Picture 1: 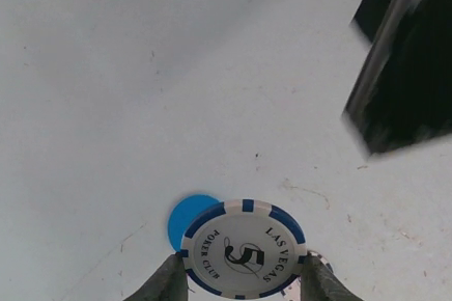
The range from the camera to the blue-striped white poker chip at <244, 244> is 13.9 centimeters.
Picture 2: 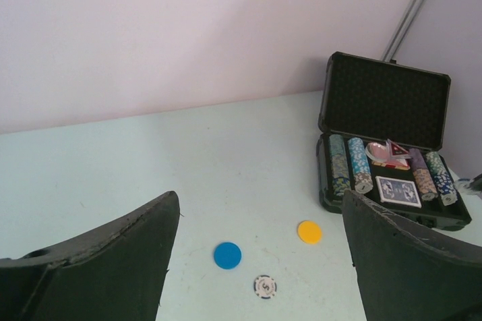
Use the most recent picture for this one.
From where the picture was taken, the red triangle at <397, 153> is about 70.8 centimeters away.
